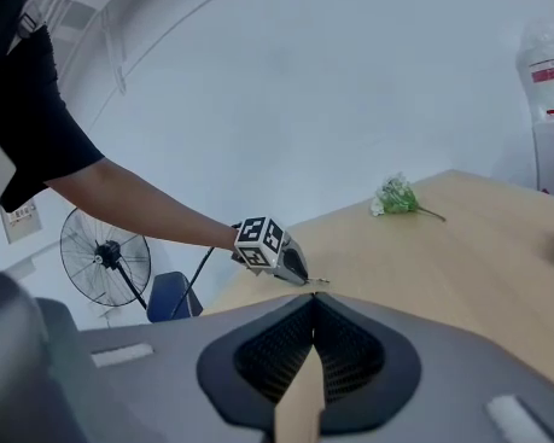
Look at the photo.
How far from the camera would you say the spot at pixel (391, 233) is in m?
0.427
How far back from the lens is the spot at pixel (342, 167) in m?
0.749
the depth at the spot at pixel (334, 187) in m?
0.792
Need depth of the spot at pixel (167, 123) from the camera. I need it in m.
0.951
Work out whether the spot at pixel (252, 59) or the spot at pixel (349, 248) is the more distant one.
spot at pixel (252, 59)
